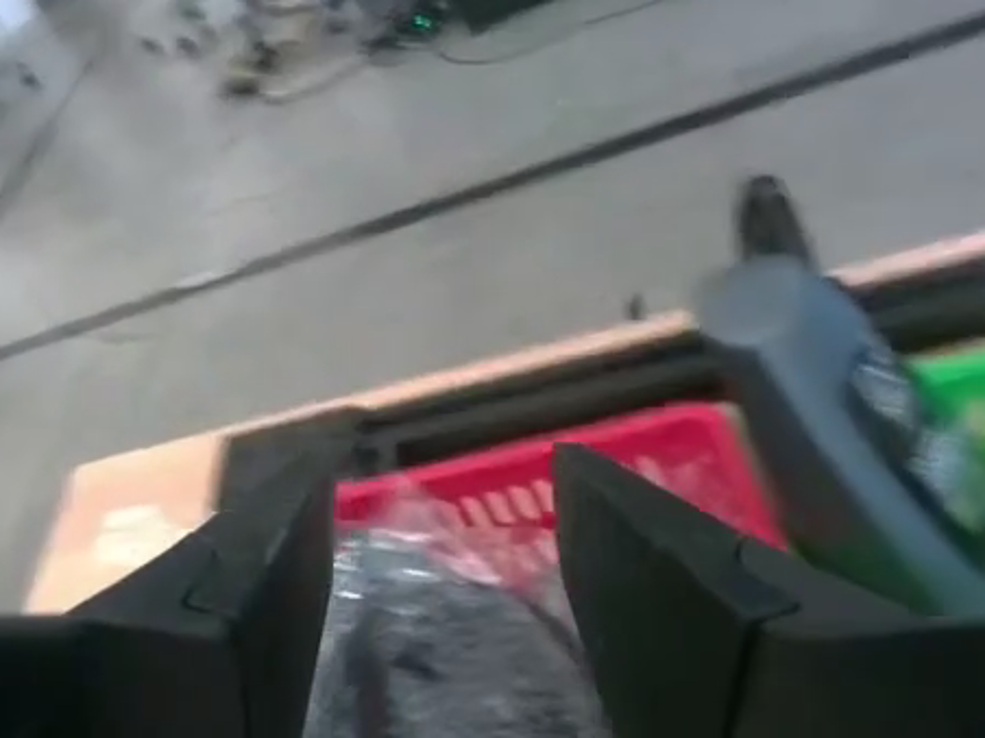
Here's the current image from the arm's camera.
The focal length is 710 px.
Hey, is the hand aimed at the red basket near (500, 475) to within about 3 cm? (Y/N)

N

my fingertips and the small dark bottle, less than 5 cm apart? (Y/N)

N

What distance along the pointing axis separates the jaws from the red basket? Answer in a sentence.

The approach-axis offset between the TCP and the red basket is 7.2 cm.

